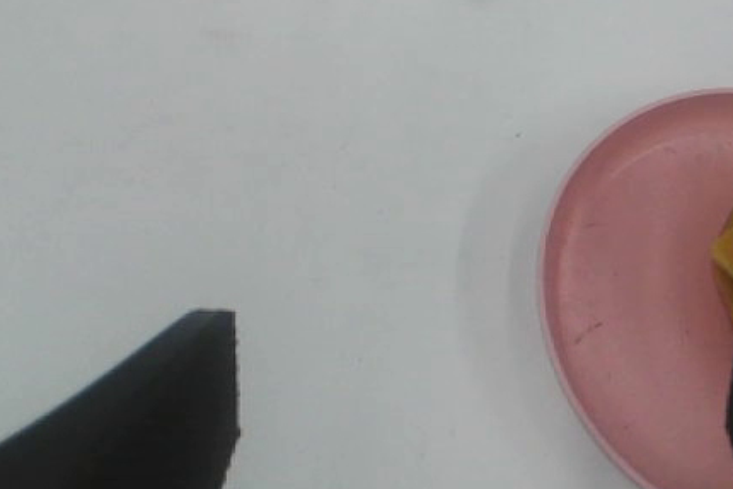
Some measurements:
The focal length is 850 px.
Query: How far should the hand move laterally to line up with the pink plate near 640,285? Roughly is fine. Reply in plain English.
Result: The left/right displacement of the pink plate near 640,285 relative to the tool tip is 8 cm to the right.
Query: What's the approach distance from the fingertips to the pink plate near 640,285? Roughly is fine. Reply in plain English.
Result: For the fingertips to be even with the pink plate near 640,285, the arm must advance 25 cm.
